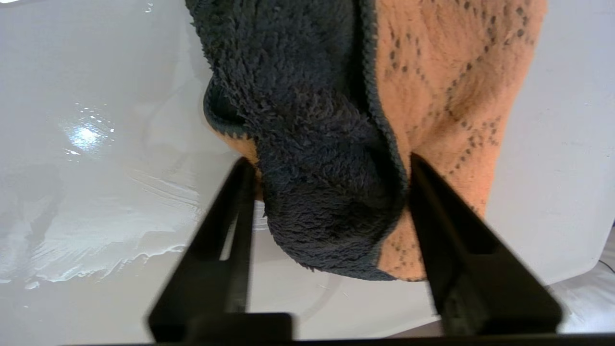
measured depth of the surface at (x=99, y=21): 89 mm
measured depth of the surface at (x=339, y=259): 112 mm
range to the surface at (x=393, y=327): 206 mm
